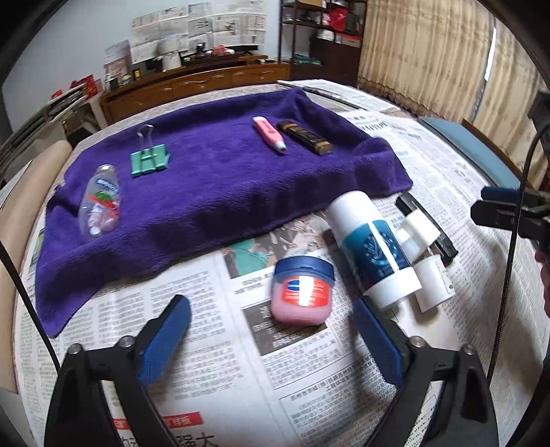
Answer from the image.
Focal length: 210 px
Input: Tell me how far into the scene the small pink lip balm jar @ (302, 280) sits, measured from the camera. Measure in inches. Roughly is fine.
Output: Approximately 4 in.
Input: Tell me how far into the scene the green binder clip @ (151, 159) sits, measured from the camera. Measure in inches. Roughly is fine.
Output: Approximately 7 in.
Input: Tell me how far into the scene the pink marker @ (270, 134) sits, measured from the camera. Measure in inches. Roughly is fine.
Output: Approximately 8 in.
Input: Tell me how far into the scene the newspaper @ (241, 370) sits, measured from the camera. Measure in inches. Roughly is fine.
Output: Approximately 4 in.
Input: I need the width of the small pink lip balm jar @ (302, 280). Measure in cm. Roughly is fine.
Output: Looks like 3 cm.
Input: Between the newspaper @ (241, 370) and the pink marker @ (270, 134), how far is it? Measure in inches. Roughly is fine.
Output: Roughly 9 in in a straight line.
